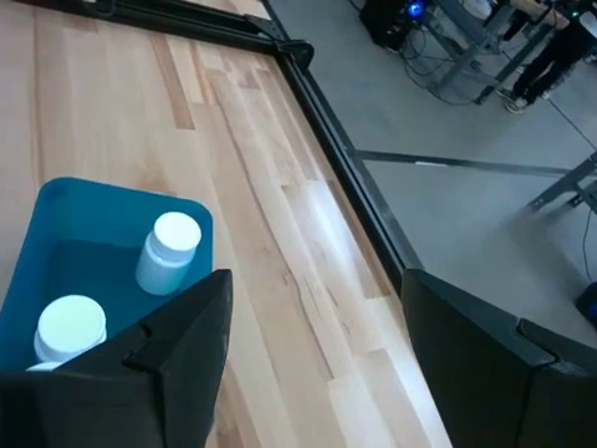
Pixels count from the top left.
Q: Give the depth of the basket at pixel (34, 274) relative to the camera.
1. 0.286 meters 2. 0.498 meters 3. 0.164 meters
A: 1
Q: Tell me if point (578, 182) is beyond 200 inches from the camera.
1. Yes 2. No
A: 2
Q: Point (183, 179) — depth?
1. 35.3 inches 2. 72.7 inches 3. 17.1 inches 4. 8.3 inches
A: 3
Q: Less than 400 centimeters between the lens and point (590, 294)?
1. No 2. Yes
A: 2
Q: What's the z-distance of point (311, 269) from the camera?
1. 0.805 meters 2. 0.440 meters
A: 2
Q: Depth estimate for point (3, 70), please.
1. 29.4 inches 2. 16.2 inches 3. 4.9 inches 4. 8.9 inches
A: 2
